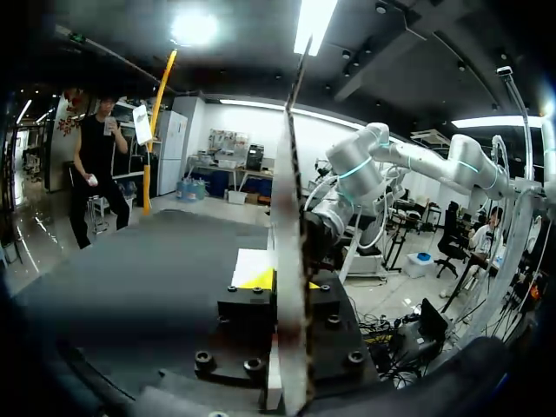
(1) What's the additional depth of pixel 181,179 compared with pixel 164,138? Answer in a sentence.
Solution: Subtracting the depth of pixel 164,138 from that of pixel 181,179 gives 0.81 m.
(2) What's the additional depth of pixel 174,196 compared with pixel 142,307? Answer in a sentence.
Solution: Subtracting the depth of pixel 142,307 from that of pixel 174,196 gives 3.42 m.
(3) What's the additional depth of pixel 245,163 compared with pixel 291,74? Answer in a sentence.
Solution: Subtracting the depth of pixel 291,74 from that of pixel 245,163 gives 0.96 m.
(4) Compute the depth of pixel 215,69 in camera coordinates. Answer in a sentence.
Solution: Seen from the camera, pixel 215,69 lies at a depth of 3.36 m.
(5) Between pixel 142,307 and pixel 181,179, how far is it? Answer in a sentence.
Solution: The distance of pixel 181,179 from pixel 142,307 is about 4.45 m.
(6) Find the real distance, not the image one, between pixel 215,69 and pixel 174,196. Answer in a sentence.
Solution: Taking depth into account, pixel 215,69 and pixel 174,196 are 3.22 m apart.
